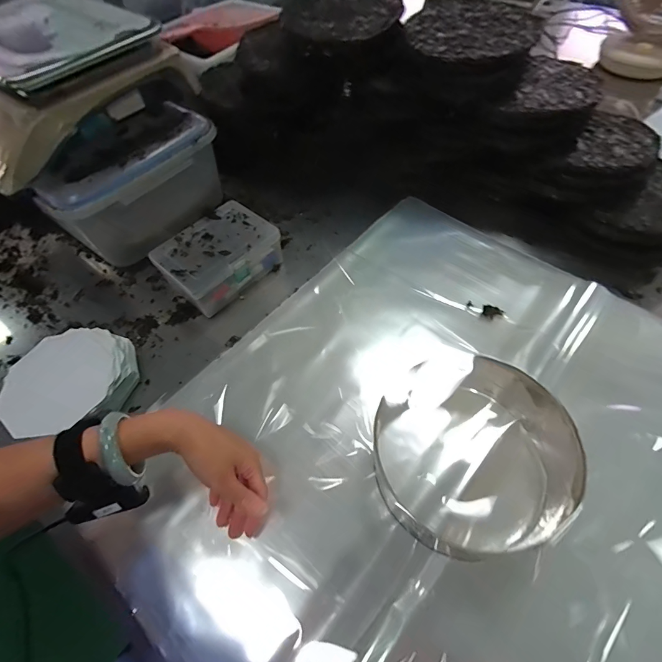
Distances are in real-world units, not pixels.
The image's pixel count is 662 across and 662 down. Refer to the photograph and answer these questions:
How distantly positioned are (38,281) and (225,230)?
0.36m

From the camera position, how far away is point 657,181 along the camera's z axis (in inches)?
23.92

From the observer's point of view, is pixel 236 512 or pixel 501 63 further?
pixel 501 63

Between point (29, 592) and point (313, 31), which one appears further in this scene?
point (313, 31)

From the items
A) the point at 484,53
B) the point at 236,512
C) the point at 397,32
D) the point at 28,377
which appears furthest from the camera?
the point at 397,32

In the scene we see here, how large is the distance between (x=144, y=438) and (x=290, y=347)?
9.54 inches

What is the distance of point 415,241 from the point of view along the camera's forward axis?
0.65 meters

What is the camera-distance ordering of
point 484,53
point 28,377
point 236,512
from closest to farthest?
point 236,512
point 28,377
point 484,53

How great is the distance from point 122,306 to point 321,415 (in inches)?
15.63

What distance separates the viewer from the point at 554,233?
0.65m

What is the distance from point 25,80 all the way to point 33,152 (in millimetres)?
85

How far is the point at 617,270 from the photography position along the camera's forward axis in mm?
618

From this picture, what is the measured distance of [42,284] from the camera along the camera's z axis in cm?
63.9

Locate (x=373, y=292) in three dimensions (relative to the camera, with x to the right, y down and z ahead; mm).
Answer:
(69, -63, 582)

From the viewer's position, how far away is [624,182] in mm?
540

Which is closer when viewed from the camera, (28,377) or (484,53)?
(28,377)

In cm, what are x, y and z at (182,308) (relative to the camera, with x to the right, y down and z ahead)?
(-24.8, -3.8, 60.2)

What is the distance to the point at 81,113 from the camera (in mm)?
514

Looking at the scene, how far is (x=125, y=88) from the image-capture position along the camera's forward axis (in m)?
0.55

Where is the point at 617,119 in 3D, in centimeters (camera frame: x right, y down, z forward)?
(48.9, -36.2, 61.4)

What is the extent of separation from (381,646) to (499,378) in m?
0.33

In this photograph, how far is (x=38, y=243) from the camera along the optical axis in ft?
2.27

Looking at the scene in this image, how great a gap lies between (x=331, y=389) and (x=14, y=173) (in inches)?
20.85
